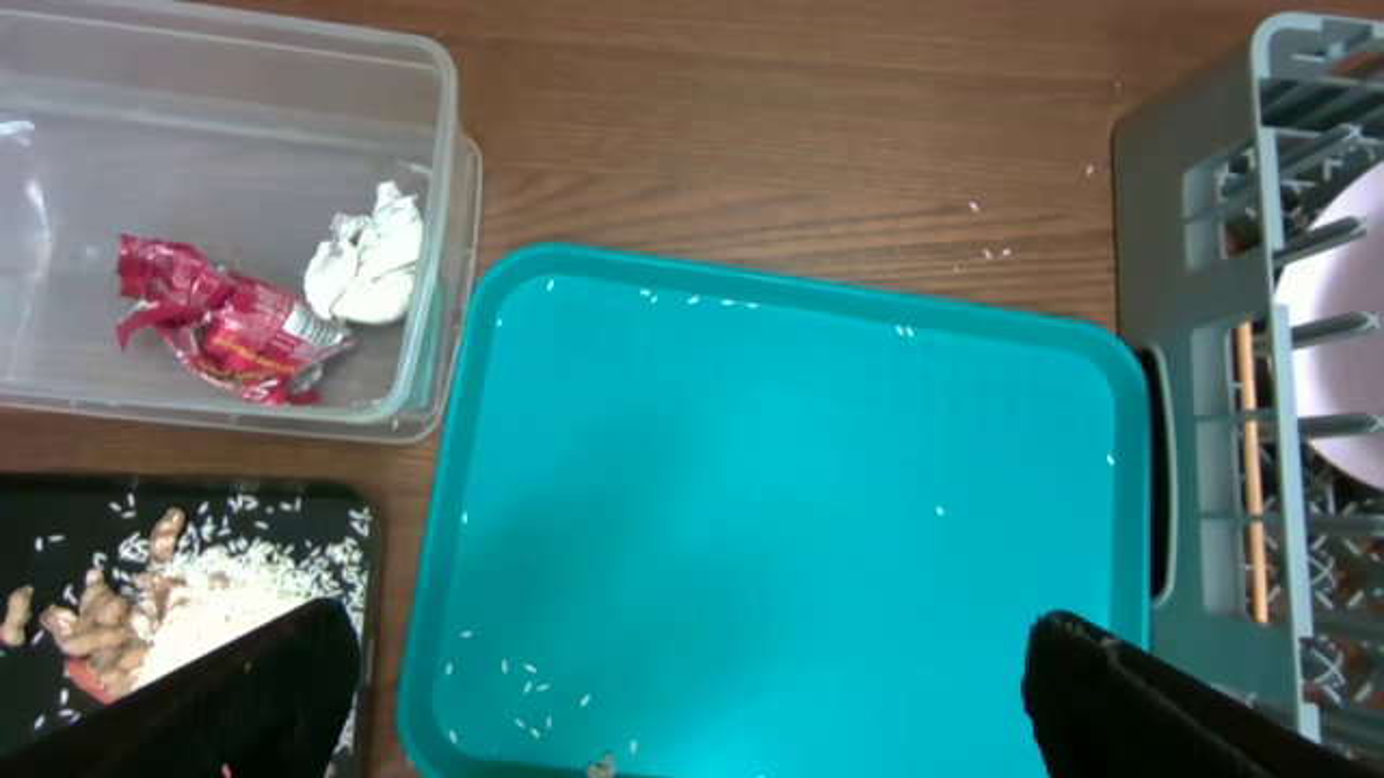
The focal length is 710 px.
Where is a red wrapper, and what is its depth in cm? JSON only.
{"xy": [247, 336], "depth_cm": 38.4}
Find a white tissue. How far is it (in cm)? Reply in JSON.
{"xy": [357, 279], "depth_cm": 37.0}
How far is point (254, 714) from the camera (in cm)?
7.4
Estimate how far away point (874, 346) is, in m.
0.430
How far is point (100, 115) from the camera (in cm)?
40.9
